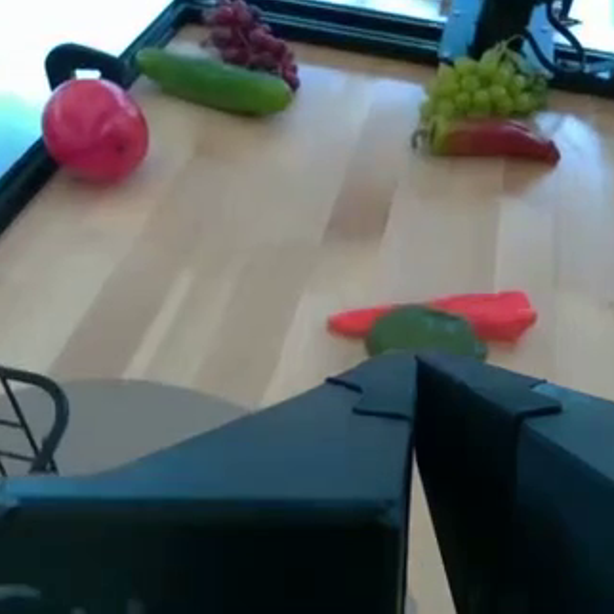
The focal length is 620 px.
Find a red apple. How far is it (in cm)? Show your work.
Position in the image: (98, 130)
Endpoints: (55, 91), (132, 168)
Span in the image = √((132 - 55)² + (168 - 91)²) = 109 px
Actual span ≈ 8.9 cm
Depth = focal length × actual span / span in the image = 620 × 8.9 / 109 = 50.6 cm
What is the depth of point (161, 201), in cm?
52.4
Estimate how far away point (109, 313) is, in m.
0.44
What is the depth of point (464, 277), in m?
0.49
